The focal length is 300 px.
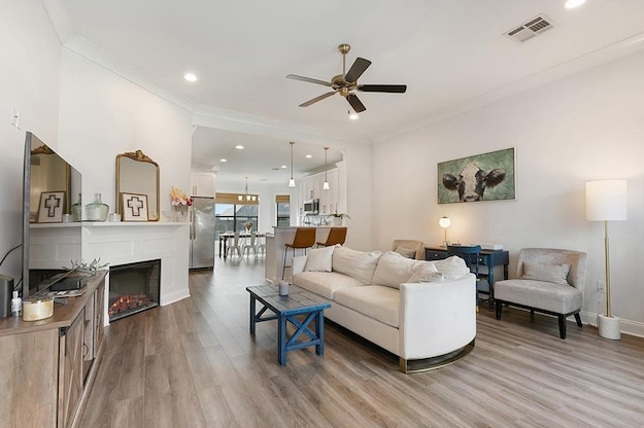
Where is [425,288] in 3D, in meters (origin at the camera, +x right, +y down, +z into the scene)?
(0.82, 0.59, 2.41)

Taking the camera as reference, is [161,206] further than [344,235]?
No

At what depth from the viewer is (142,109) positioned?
395cm

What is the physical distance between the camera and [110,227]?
11.5 feet

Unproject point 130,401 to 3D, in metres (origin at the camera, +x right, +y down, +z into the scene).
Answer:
(-1.24, 1.22, 1.99)

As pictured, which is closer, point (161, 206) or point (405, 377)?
point (405, 377)

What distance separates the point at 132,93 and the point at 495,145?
4.96 meters

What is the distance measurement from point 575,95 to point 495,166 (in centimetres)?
119

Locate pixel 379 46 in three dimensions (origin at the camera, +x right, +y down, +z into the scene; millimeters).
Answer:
(604, -1755, 3170)

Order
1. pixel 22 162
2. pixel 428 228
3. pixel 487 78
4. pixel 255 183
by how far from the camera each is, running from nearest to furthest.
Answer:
pixel 22 162, pixel 487 78, pixel 428 228, pixel 255 183

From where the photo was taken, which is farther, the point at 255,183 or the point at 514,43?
the point at 255,183

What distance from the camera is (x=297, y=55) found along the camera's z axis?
3348 mm

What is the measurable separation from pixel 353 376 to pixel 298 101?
3823 millimetres

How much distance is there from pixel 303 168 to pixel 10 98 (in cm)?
725

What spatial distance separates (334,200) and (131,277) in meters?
4.84

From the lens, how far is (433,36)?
301 centimetres

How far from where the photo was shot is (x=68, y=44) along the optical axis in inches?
123

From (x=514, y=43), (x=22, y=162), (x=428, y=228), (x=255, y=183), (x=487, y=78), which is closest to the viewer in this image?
(x=22, y=162)

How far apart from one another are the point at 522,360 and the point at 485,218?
7.94ft

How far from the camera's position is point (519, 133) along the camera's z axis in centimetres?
412

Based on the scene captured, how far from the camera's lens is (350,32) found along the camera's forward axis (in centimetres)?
293

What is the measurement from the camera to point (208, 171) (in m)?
8.57

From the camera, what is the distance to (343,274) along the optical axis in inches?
158
